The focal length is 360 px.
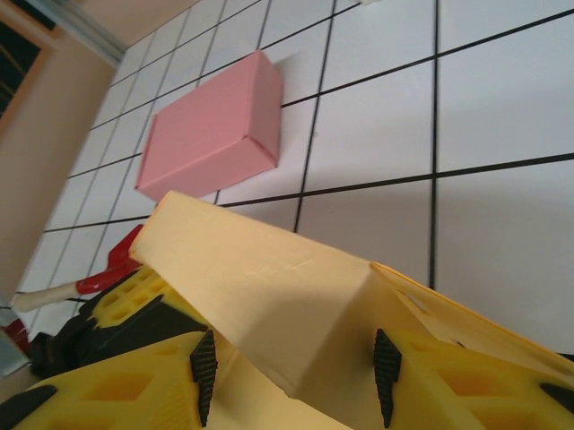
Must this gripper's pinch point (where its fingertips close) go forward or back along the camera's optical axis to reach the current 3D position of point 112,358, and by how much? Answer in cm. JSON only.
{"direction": "back", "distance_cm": 2.0}

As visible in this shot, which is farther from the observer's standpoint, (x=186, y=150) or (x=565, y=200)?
(x=186, y=150)

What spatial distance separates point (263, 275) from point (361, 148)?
6.98 inches

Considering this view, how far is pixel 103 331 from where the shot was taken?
0.585ft

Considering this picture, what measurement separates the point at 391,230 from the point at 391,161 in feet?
0.169

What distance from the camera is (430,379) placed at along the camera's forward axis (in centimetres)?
6.4

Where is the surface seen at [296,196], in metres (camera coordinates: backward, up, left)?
(-0.281, 0.018, -0.008)

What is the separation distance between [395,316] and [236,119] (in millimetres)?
236

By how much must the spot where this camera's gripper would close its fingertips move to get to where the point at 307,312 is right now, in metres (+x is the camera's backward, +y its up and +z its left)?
(-0.002, 0.009, -0.003)

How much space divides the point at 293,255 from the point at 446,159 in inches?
6.13

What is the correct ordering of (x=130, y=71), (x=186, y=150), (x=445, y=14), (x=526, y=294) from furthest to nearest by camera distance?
(x=130, y=71) → (x=186, y=150) → (x=445, y=14) → (x=526, y=294)

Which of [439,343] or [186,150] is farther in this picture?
[186,150]

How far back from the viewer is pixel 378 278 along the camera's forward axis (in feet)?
0.307

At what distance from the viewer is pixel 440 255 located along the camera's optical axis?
0.654ft

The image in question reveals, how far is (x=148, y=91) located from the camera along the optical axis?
55.4 cm

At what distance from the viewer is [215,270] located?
0.426 feet

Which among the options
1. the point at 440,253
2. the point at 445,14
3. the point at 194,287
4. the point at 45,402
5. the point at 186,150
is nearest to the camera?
the point at 45,402

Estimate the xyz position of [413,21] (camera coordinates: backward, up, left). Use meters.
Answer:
(-0.284, 0.160, -0.103)

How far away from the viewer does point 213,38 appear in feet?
1.615

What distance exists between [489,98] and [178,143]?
259mm

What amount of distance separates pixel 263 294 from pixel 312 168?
7.42 inches

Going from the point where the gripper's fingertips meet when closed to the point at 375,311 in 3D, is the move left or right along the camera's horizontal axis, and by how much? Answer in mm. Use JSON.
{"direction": "right", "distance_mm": 22}

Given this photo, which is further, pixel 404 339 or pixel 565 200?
pixel 565 200

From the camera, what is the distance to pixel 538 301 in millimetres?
165

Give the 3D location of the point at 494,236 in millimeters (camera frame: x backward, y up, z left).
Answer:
(-187, -9, -111)

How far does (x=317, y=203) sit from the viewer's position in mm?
266

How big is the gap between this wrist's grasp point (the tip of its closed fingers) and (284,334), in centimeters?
0.5
